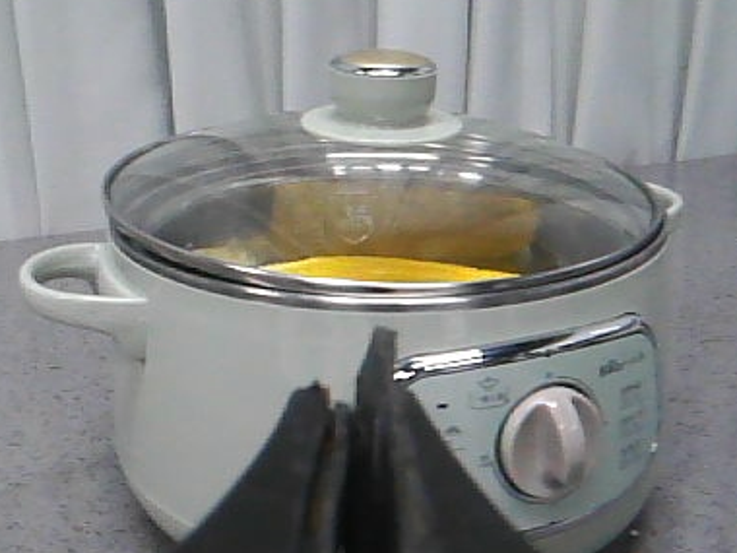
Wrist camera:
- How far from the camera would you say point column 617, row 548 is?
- About 41.1 cm.
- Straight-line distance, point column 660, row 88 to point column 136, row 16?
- About 55.0 cm.
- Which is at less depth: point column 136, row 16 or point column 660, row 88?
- Point column 136, row 16.
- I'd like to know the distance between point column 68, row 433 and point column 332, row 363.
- About 24.0 cm.
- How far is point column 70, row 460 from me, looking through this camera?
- About 47.6 cm.
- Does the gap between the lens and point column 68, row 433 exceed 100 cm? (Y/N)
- N.
